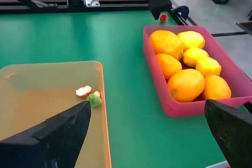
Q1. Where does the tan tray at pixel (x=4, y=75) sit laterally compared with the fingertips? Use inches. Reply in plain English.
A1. The lateral shift required before the jaws line up with the tan tray at pixel (x=4, y=75) is 9.5 in to the left.

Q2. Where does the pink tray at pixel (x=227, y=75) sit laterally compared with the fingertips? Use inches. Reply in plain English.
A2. The lateral shift required before the jaws line up with the pink tray at pixel (x=227, y=75) is 8.7 in to the right.

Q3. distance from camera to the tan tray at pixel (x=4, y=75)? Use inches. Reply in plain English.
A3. Along the camera's viewing axis, the tan tray at pixel (x=4, y=75) is 11.3 in out.

